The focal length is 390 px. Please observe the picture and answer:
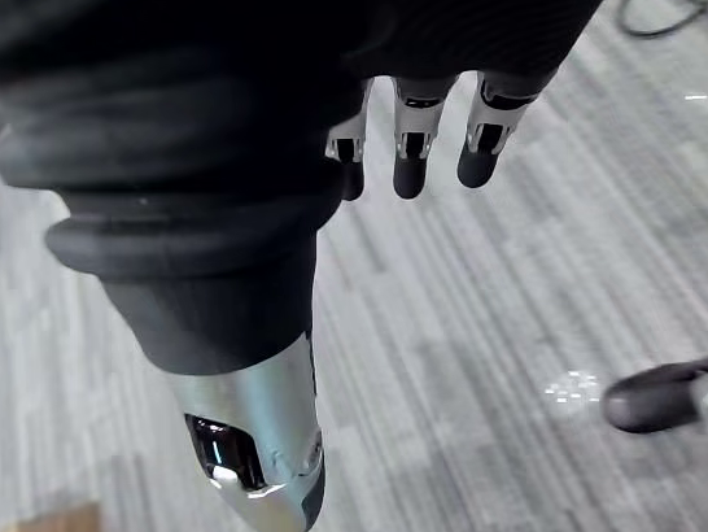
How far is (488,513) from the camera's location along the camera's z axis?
0.569 metres

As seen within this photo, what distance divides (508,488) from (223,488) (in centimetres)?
60.1

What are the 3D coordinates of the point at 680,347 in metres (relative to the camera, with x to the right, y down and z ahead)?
(0.412, 0.103, 0.495)

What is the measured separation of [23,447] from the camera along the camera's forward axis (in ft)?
3.464

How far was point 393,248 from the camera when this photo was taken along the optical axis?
74.0 cm

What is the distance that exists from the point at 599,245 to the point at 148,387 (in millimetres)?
944

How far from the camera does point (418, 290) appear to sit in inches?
27.36

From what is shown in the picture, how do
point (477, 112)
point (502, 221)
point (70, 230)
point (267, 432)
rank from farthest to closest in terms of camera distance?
point (502, 221) → point (477, 112) → point (267, 432) → point (70, 230)

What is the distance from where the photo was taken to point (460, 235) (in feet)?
2.201

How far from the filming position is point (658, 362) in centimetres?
50.0

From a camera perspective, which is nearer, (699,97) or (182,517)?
(699,97)

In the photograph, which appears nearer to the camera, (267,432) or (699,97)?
(267,432)

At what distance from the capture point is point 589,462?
20.33 inches

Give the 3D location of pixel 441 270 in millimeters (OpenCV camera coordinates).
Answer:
(151, 8, 678)

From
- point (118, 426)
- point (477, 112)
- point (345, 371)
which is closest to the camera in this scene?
point (477, 112)

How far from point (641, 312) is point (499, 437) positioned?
0.260 meters

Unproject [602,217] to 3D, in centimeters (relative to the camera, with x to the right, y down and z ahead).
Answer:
(35.6, -6.9, 57.2)

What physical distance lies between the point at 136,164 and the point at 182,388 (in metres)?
0.042

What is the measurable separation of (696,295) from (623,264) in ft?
0.293

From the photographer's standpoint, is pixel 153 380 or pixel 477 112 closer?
pixel 477 112

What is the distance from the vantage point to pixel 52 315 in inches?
41.65

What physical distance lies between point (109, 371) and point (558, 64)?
109.0 cm

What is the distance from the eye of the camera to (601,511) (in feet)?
1.644
